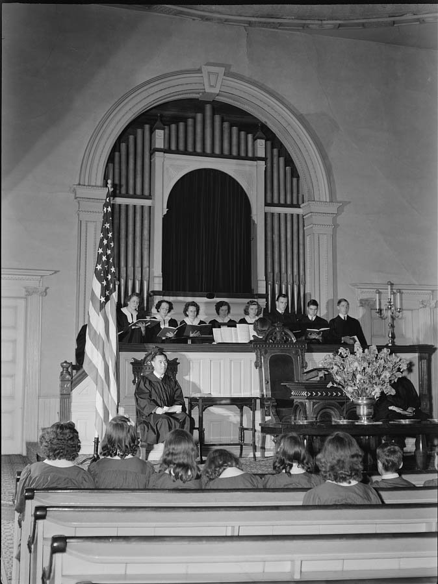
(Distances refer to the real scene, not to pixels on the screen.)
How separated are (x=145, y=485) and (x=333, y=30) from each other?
10083 mm

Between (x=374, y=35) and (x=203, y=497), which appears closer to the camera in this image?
(x=203, y=497)

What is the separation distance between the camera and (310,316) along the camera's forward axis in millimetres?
10844

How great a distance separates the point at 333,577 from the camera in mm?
2547

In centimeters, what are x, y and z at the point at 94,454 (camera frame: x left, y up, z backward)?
(115, -150, -651)

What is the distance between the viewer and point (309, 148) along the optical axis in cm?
1222

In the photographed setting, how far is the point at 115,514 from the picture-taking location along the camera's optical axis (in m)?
2.91

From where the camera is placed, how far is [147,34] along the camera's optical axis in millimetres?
11555

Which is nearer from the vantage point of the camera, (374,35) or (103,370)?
(103,370)

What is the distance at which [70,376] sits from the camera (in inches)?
324

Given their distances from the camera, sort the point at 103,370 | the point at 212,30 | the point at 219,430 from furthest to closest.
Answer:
1. the point at 212,30
2. the point at 219,430
3. the point at 103,370

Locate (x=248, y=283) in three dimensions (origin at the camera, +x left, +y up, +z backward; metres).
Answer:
(-0.52, 0.15, -12.38)

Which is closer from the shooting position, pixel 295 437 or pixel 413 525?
pixel 413 525

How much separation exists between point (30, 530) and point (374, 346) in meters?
4.21

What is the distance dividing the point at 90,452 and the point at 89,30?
685 centimetres

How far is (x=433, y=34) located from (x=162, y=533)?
11.2 m

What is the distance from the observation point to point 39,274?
10.7m

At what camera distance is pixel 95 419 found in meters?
7.95

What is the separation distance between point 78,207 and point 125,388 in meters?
3.90

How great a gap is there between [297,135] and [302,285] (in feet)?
8.54

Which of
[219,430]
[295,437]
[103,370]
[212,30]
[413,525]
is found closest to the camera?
[413,525]

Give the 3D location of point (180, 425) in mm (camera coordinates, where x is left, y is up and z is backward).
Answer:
(402, -1394, -7336)

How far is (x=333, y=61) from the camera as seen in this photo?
12422 millimetres
